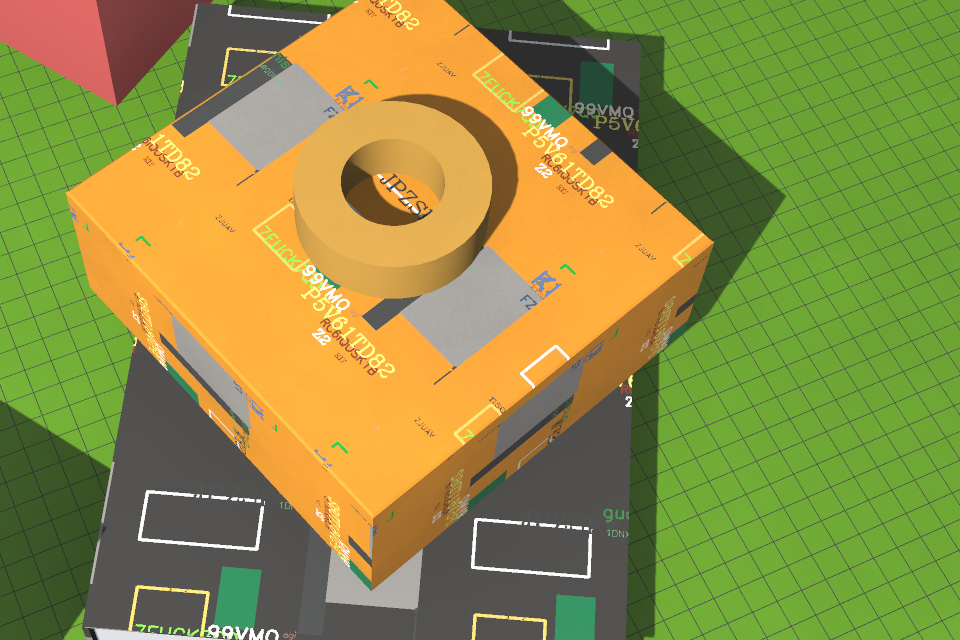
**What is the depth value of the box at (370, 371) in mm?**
531 millimetres

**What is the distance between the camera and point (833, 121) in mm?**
698 millimetres

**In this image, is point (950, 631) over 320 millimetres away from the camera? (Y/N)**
Y

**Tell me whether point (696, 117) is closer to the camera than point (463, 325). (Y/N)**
N

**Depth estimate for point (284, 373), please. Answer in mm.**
528 millimetres

